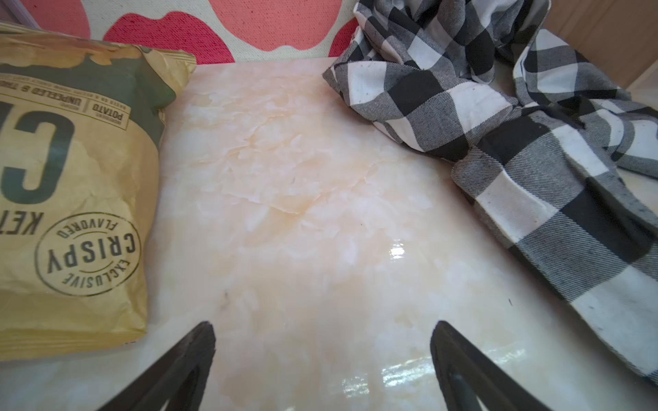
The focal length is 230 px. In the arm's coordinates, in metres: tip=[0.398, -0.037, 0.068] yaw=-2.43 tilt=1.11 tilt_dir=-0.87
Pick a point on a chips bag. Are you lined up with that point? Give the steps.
Chips bag: pixel (71, 198)
Where the gripper would land if lowered vertically: (324, 349)
Offset right in the picture ≈ -0.147 m
Offset up in the picture ≈ 0.064 m
Picture right, in the arm's axes = (cos(yaw), sin(yaw)) = (cos(-2.43), sin(-2.43)) = (-0.757, -0.653)
Picture up, in the arm's axes = (-sin(yaw), cos(yaw)) = (0.653, -0.757)
Move = offset right × picture right + offset up × picture up = -0.147 × (-0.757, -0.653) + 0.064 × (0.653, -0.757) = (0.153, 0.048) m
Goal = tip + move = (0.398, -0.037) + (0.153, 0.048) = (0.551, 0.011) m
Distance to move = √(0.153² + 0.048²) = 0.160 m
Lined up (within 0.02 m)? 0.160 ≥ 0.02, so no
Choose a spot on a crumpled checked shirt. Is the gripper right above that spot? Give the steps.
Crumpled checked shirt: pixel (498, 124)
Where the gripper would land if lowered vertically: (324, 349)
Offset right in the picture ≈ 0.132 m
Offset up in the picture ≈ 0.133 m
Picture right, in the arm's axes = (cos(yaw), sin(yaw)) = (cos(-2.43), sin(-2.43)) = (-0.757, -0.653)
Picture up, in the arm's axes = (-sin(yaw), cos(yaw)) = (0.653, -0.757)
Move = offset right × picture right + offset up × picture up = 0.132 × (-0.757, -0.653) + 0.133 × (0.653, -0.757) = (-0.013, -0.187) m
Goal = tip + move = (0.398, -0.037) + (-0.013, -0.187) = (0.385, -0.224) m
Distance to move = √((-0.013)² + (-0.187)²) = 0.187 m
Lined up (within 0.02 m)? 0.187 ≥ 0.02, so no
